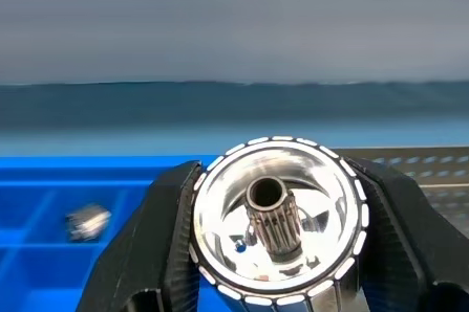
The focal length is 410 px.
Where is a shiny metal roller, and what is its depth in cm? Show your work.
Location: (277, 234)
Opposite edges: (192, 228), (364, 240)
Span in the image = √((364 - 192)² + (240 - 228)²) = 172 px
Physical span ≈ 3.2 cm
Distance from the camera = focal length × physical span / span in the image = 410 × 3.2 / 172 = 7.6 cm
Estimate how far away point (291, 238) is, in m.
0.08
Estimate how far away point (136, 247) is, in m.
0.07
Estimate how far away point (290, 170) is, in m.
0.09
